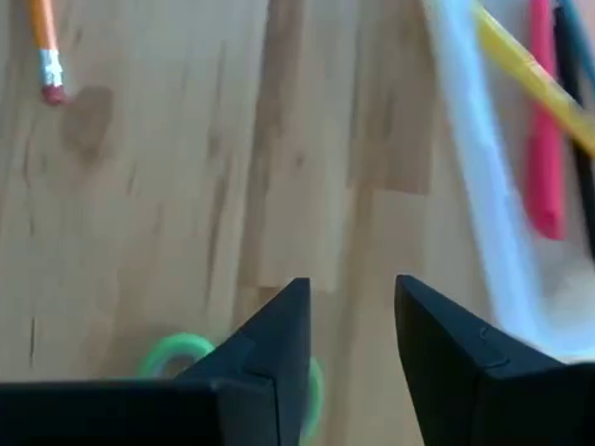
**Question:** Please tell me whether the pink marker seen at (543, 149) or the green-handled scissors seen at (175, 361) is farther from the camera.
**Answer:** pink marker

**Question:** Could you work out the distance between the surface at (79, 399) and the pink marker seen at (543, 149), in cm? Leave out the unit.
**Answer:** 21.7

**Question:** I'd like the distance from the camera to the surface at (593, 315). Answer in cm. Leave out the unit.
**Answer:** 20.0

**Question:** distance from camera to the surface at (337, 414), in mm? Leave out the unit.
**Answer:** 168

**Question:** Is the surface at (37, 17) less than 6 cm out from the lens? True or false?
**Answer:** false

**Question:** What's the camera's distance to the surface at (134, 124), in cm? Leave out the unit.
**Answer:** 16.2

